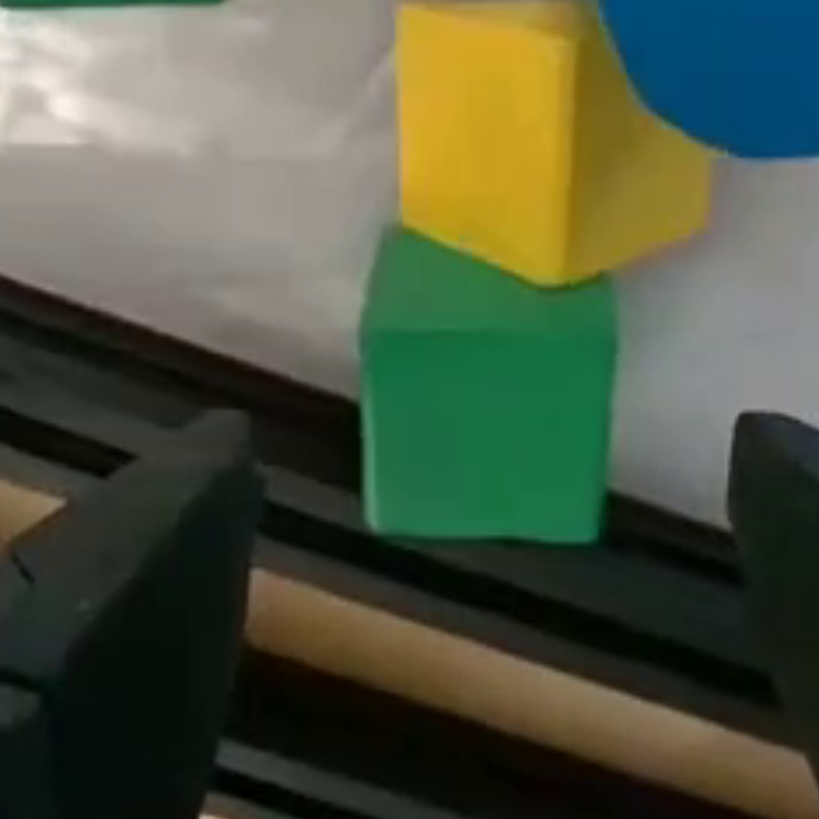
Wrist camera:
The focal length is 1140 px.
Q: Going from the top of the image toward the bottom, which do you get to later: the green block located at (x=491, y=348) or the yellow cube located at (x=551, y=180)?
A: The green block
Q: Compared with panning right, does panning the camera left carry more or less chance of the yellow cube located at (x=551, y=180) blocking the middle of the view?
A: Less
